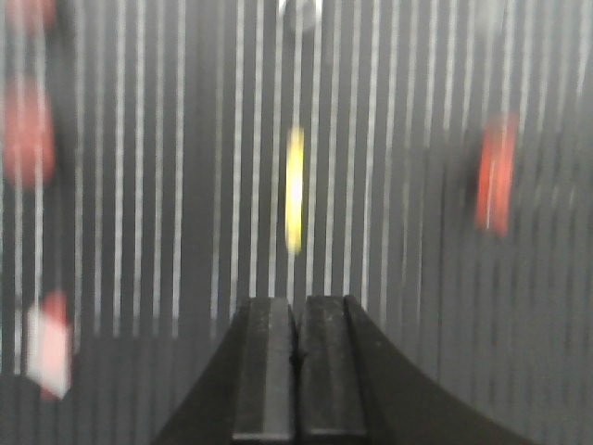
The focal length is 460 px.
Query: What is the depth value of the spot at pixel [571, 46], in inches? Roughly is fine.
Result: 16in.
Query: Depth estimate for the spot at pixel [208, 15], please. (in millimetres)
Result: 385mm.
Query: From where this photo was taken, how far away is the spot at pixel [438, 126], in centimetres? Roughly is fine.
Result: 39cm.
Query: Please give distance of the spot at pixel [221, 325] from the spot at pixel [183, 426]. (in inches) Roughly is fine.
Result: 13in.
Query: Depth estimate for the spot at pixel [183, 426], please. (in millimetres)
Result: 66mm.
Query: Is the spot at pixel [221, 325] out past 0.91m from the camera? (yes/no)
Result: No.
